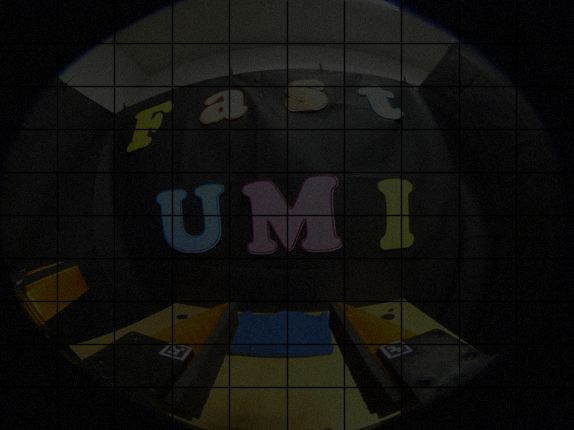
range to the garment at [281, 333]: 538 millimeters
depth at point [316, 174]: 693 millimeters
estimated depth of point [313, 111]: 705 millimeters
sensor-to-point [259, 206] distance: 705 millimeters
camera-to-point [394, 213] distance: 662 millimeters
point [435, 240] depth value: 640 millimeters
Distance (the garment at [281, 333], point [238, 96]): 1130 millimeters
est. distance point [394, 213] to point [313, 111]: 581 millimeters
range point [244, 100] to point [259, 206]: 572 millimeters
